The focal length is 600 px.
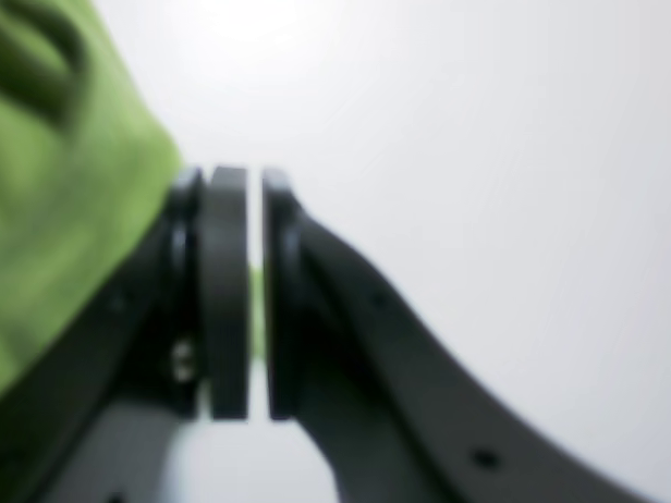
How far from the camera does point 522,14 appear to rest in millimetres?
216

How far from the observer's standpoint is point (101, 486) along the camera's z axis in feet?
0.213

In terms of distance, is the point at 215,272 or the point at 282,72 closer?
the point at 215,272

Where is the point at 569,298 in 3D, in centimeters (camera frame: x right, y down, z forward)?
(8.1, 1.7, 22.5)

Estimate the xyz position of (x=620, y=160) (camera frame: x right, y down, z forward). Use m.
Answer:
(0.100, -0.032, 0.230)

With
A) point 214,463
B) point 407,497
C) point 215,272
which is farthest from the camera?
point 214,463

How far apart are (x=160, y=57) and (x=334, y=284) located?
0.122 metres

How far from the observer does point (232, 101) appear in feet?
0.601

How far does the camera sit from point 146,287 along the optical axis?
0.084m

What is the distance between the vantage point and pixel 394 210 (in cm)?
20.2

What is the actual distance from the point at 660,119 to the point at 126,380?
22.6cm

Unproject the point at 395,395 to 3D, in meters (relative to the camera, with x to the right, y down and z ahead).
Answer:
(0.006, 0.016, 0.068)

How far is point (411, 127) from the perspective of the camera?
203mm

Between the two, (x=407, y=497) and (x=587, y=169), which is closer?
(x=407, y=497)

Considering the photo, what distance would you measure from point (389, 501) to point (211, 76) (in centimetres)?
14.5

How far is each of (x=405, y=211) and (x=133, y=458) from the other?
0.142 metres

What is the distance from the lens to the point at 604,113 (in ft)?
0.746

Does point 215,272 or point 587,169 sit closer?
point 215,272

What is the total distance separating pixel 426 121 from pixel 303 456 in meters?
0.117

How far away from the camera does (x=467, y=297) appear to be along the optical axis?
0.694 ft

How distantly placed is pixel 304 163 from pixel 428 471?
142mm

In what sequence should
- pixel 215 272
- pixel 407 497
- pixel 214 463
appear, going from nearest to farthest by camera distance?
pixel 407 497 → pixel 215 272 → pixel 214 463

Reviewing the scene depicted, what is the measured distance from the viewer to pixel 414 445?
0.204 feet
